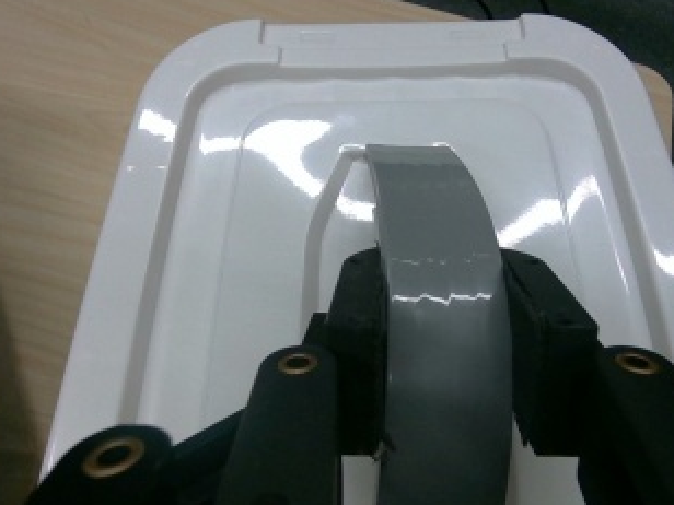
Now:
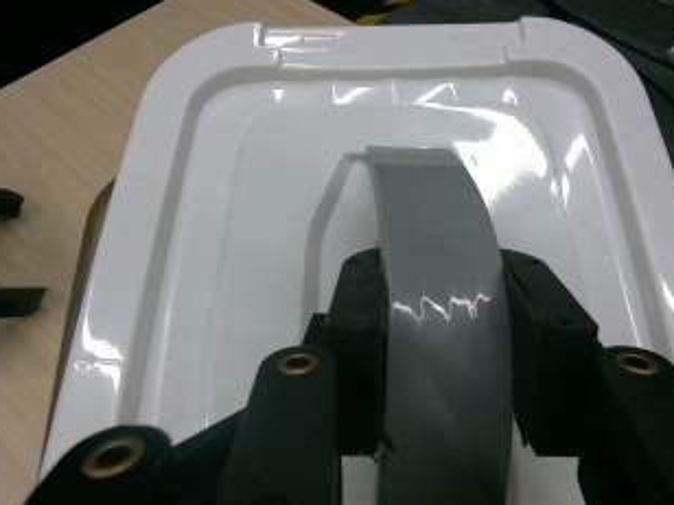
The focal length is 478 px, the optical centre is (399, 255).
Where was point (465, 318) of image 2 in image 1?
moved
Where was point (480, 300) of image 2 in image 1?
moved
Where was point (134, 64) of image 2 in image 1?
out of view
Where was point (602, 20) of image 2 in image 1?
out of view
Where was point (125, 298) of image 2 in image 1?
moved
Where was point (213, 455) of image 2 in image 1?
on the gripper
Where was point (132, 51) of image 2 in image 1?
out of view
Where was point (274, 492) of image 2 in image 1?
on the gripper
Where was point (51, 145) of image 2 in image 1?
out of view
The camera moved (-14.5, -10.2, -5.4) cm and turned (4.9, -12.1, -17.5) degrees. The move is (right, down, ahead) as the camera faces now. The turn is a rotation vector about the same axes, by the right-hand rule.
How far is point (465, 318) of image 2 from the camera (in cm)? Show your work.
Same point in image 1: it moved, so can't triangulate
Depth by eye ≈ 8.4 cm
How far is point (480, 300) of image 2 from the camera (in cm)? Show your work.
Same point in image 1: it moved, so can't triangulate
Depth by eye ≈ 8.5 cm
